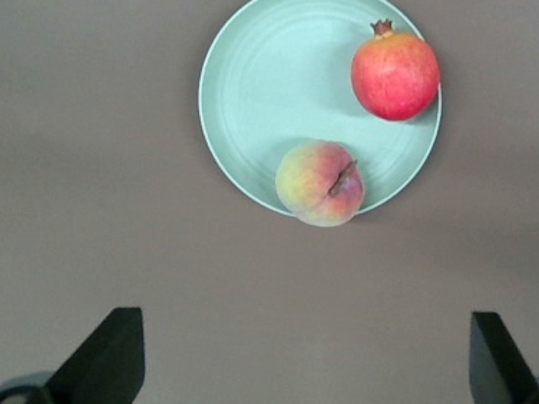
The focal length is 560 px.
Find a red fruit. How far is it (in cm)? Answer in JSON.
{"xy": [396, 75], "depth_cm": 45.6}
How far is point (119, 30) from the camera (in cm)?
53.2
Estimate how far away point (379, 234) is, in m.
0.568
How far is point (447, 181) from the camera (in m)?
0.556
